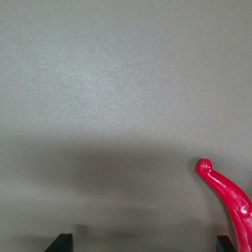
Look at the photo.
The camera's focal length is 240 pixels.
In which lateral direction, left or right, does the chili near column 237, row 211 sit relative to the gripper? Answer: Looks like right.
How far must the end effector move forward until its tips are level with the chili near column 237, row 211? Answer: Around 0.008 metres forward.
